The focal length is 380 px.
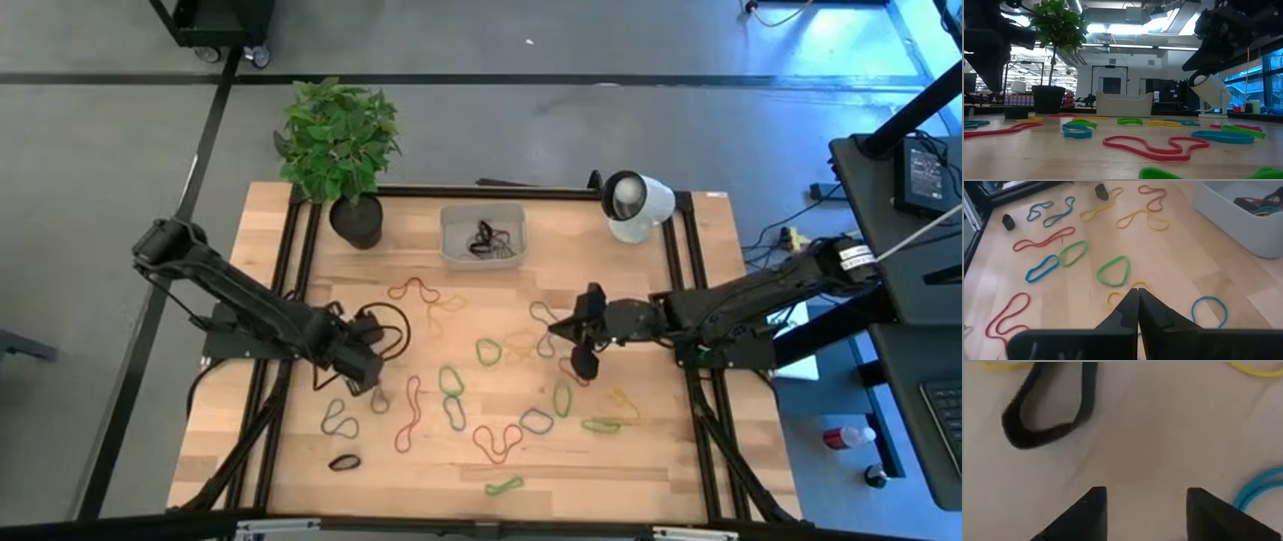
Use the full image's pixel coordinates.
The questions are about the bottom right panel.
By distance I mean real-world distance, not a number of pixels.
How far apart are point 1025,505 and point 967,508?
28 mm

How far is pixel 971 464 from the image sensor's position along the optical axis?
0.549 feet

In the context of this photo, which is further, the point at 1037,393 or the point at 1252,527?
the point at 1037,393

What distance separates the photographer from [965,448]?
16.7cm

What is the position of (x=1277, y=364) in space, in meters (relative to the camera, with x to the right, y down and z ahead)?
(0.062, -0.035, 0.153)

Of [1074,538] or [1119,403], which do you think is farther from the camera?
[1119,403]

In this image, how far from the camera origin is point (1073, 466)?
16.4cm

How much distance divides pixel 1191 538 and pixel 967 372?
0.120m

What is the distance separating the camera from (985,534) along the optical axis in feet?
0.565

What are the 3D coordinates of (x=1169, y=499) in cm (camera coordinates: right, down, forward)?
(1.9, 2.0, 16.4)

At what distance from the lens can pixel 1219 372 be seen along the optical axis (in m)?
0.154

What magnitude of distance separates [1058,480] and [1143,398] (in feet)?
0.171

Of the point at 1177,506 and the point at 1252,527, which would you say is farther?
the point at 1177,506

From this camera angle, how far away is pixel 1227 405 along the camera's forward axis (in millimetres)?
156

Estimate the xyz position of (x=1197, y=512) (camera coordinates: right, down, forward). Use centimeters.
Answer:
(1.8, 1.5, 9.5)

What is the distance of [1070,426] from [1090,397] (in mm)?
15

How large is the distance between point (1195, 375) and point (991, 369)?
0.088m

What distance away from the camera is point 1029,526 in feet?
0.558

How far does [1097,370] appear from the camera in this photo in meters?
0.158

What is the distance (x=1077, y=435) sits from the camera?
16.2 centimetres
